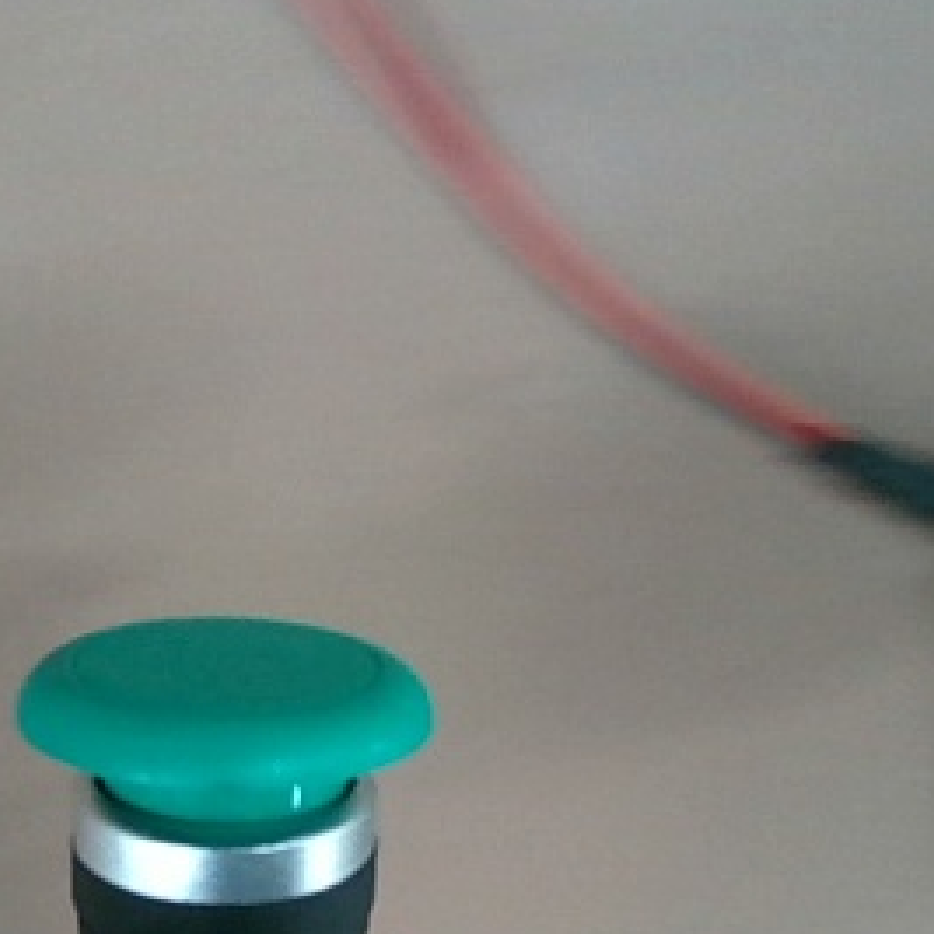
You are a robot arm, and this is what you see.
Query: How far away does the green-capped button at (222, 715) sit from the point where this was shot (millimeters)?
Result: 116 mm
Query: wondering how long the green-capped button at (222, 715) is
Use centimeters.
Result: 3.7 cm
